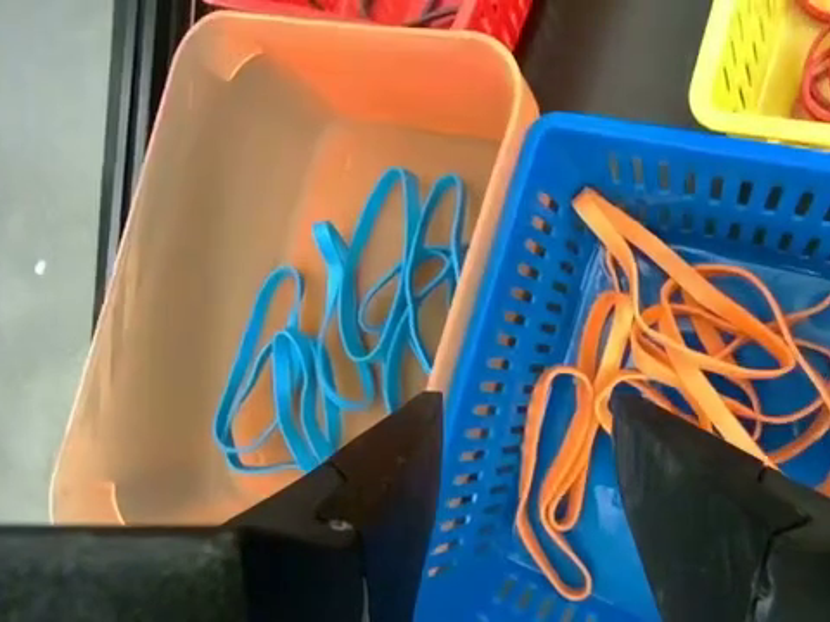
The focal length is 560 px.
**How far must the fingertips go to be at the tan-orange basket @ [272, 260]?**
0.172 metres

